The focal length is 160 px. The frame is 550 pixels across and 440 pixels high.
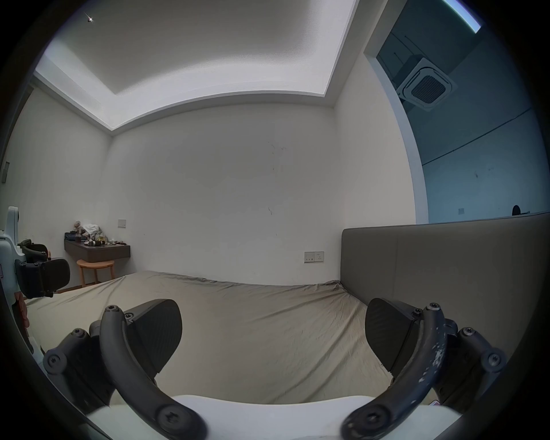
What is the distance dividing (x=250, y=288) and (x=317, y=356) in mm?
865

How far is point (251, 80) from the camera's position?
54.32 inches

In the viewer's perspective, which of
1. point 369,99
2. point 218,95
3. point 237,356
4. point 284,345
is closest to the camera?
point 237,356

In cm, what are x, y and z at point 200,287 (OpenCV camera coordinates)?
(-61.6, 54.9, 117.7)

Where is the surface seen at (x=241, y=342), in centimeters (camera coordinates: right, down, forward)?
(-14.3, 52.1, 55.7)

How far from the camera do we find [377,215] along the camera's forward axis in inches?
35.83

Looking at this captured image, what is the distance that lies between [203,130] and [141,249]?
1474 mm

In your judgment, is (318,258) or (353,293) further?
(318,258)

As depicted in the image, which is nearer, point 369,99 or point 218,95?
point 369,99

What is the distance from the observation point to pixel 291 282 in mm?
1376

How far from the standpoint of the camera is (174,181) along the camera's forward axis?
56.63 inches

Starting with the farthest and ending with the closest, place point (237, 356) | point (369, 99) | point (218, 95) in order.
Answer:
point (218, 95)
point (369, 99)
point (237, 356)

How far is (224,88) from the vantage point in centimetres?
138.4

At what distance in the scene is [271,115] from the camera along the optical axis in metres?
1.50

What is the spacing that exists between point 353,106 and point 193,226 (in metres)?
1.81

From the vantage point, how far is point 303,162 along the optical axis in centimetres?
145.6

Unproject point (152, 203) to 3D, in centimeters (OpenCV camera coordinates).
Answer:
(-131.7, -17.8, 142.0)

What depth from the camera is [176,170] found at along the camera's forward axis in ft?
4.75

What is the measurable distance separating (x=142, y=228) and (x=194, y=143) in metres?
1.09

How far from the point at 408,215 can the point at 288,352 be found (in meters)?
0.82

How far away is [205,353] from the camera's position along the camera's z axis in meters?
0.45

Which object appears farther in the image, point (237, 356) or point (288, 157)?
point (288, 157)

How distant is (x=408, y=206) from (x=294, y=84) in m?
1.68
